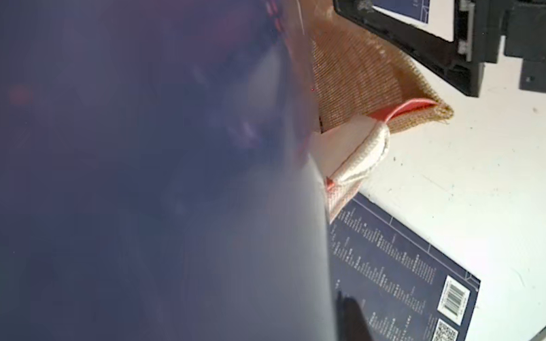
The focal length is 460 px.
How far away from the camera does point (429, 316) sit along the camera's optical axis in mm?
487

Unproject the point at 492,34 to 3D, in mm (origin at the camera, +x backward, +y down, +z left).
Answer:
(-184, -54, -94)

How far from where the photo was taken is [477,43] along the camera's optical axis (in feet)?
0.625

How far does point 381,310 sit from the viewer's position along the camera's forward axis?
476mm

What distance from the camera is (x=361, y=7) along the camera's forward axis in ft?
0.712

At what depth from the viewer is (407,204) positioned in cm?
49.2

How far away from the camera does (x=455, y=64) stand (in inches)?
8.20

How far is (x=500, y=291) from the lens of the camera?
508 millimetres

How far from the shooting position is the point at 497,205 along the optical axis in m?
0.513

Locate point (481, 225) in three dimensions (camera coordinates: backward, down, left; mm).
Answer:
(-508, 52, -228)

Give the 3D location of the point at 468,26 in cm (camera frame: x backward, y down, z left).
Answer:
(-19.4, -6.1, -8.9)

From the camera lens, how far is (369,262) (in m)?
0.477
